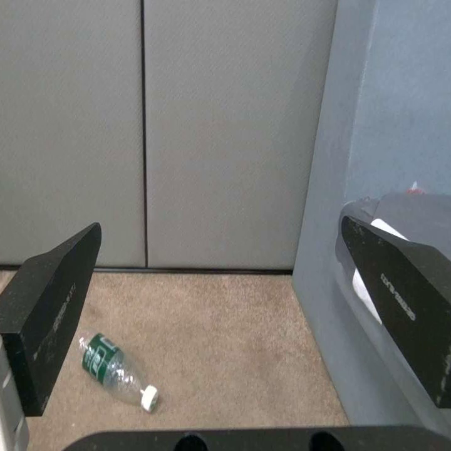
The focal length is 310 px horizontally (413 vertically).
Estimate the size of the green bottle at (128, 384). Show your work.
True size ≈ 20.5 cm
Opposite edges: (80, 338), (154, 409)
Size in the image = √((154 - 80)² + (409 - 338)²) = 103 px
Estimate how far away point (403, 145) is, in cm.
57.1
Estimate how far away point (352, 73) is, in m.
0.561
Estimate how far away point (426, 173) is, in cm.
59.2
